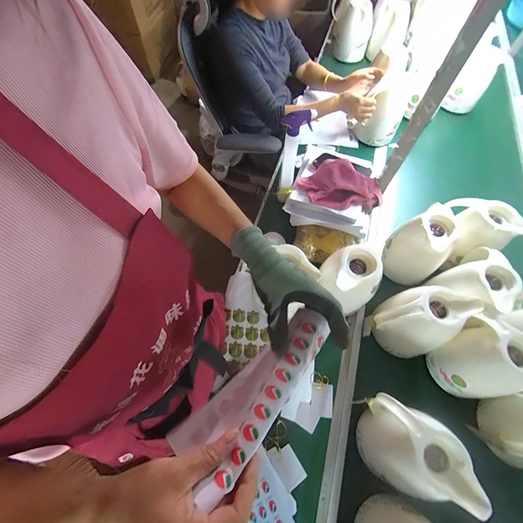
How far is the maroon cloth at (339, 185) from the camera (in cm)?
71.3
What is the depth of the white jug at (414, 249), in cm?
70.8
